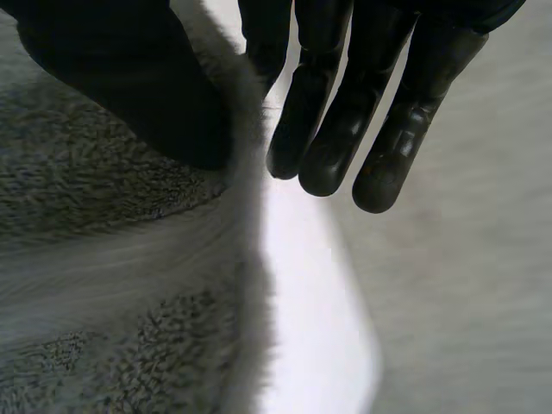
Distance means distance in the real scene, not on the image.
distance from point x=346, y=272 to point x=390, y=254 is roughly 89 millimetres
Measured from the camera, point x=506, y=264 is 502 millimetres away.
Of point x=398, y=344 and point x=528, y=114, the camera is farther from point x=398, y=344.
